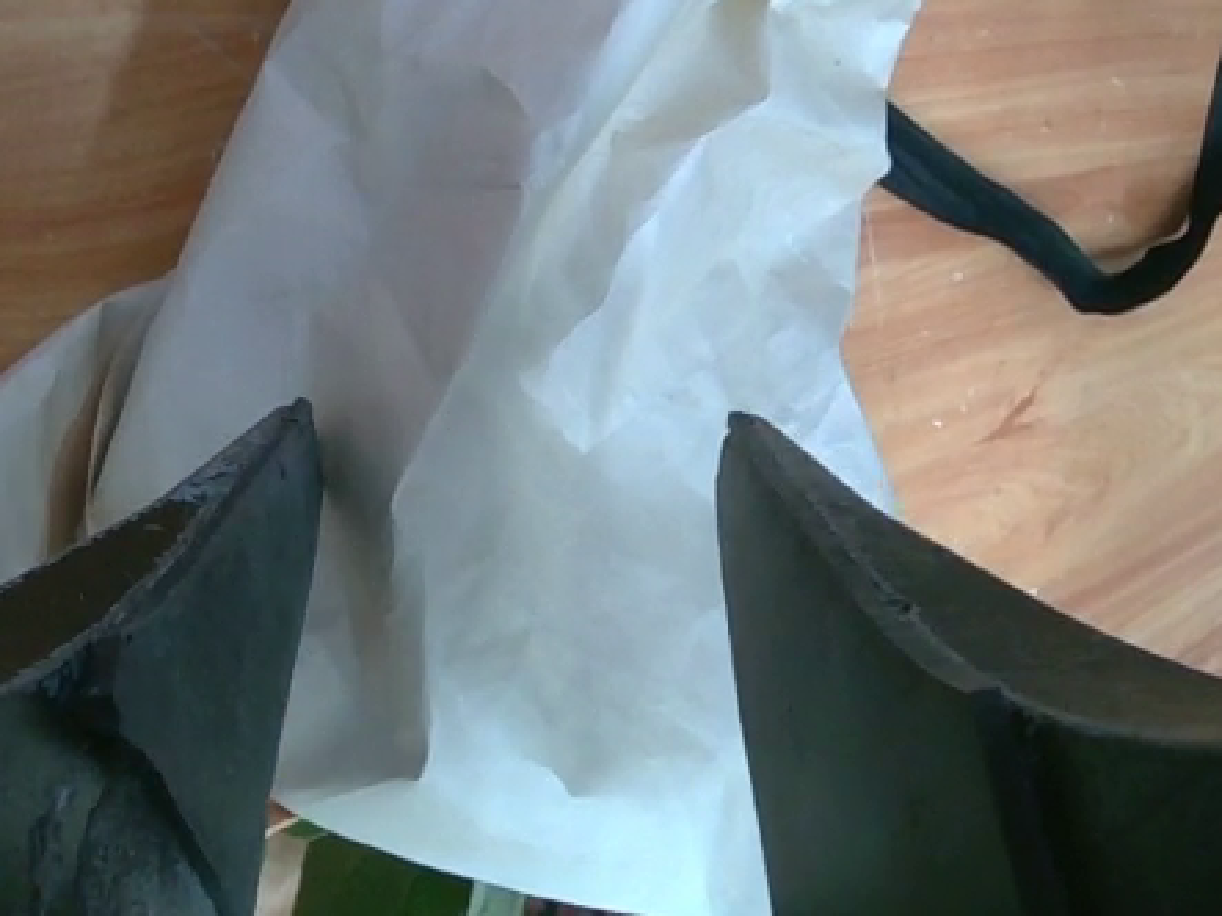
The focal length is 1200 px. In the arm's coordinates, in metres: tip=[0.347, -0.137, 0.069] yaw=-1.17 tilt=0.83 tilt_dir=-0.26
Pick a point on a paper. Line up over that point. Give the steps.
Paper: pixel (519, 255)
Spot straight below the gripper: (505, 425)
Error right in the image ≈ 0.001 m
Error up in the image ≈ 0.022 m
Image right, in the arm's axes = (cos(yaw), sin(yaw)) = (cos(-1.17), sin(-1.17)) = (0.390, -0.921)
Image up, in the arm's axes = (-sin(yaw), cos(yaw)) = (0.921, 0.390)
Move = error right × image right + error up × image up = 0.001 × (0.390, -0.921) + 0.022 × (0.921, 0.390) = (0.021, 0.008) m
Target = tip + move = (0.347, -0.137) + (0.021, 0.008) = (0.368, -0.129) m
Length of the move = √(0.021² + 0.008²) = 0.022 m
Lined up before the move (within 0.02 m)? 0.022 ≥ 0.02, so no
